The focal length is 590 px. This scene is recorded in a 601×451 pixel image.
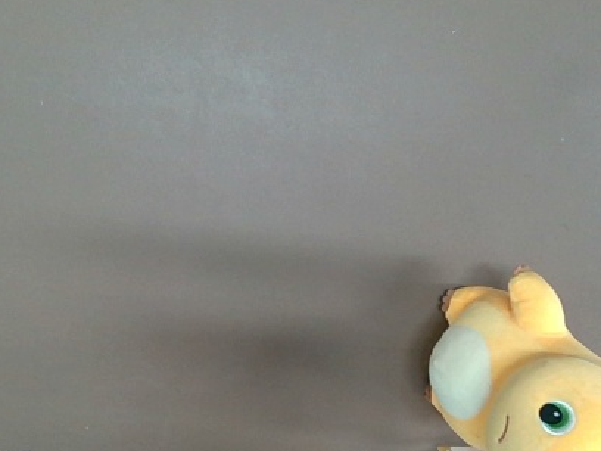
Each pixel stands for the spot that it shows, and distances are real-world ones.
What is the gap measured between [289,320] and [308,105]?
0.691 ft

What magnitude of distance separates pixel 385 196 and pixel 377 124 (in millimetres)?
68

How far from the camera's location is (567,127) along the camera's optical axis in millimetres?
579

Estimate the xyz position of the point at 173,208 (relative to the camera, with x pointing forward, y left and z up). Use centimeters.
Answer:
(55.7, 12.3, 1.6)

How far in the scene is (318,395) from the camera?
0.602m

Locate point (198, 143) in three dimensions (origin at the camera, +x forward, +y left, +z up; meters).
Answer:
(0.550, 0.097, 0.077)

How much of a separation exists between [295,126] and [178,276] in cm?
18.4

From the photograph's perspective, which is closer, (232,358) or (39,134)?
(39,134)

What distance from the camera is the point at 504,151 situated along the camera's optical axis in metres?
0.575

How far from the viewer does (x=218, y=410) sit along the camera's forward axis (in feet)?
1.951

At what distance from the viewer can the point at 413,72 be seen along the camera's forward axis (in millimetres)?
558

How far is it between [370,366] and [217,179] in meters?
0.245

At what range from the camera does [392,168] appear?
0.568 m

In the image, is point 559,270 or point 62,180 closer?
point 62,180

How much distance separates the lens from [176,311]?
57.5 cm

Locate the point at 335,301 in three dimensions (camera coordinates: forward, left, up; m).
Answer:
(0.586, -0.034, -0.076)

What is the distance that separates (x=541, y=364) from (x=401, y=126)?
24.6 centimetres

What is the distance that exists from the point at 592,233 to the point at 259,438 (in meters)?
0.388

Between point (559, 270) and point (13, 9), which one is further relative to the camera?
point (559, 270)

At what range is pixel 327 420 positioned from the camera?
60.7cm

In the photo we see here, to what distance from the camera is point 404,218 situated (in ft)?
1.893
